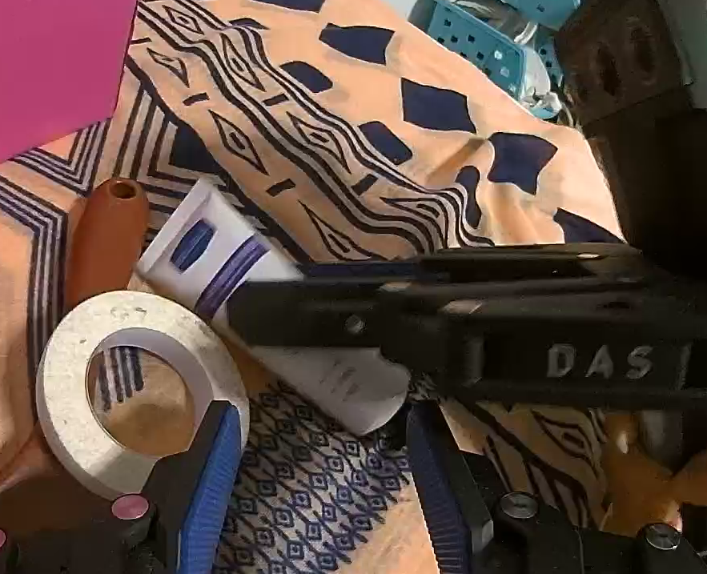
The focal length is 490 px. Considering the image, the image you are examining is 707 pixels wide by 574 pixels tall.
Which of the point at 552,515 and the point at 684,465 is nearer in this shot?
the point at 552,515

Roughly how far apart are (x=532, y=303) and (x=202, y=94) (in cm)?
19.8

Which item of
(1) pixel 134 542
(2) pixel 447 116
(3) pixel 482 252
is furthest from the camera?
(2) pixel 447 116

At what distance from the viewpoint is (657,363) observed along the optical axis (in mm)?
74

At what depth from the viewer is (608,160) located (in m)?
0.142

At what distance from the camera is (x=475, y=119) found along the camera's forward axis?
12.46 inches

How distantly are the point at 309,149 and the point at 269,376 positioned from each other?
0.386ft

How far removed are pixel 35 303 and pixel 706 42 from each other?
0.634ft

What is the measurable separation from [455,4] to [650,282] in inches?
33.66

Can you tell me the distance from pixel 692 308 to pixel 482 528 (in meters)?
0.055

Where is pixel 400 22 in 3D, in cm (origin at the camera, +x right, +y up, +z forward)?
(4.3, 22.5, 37.7)

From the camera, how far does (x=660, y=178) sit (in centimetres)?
11.0

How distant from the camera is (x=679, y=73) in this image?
0.266 ft

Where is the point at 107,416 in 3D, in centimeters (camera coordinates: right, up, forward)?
(-6.9, -3.7, 12.4)

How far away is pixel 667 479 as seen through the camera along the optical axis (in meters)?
0.121

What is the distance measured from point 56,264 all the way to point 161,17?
198 millimetres

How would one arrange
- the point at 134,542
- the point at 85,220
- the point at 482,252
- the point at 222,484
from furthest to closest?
the point at 482,252, the point at 85,220, the point at 222,484, the point at 134,542

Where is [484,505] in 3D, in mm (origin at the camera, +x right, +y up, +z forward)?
(23, -38, 77)

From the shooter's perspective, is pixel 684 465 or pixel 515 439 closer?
pixel 684 465

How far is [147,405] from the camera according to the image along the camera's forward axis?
13.1 cm

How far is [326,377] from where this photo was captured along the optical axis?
0.139 m

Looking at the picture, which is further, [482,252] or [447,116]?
[447,116]

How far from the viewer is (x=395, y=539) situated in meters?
0.137
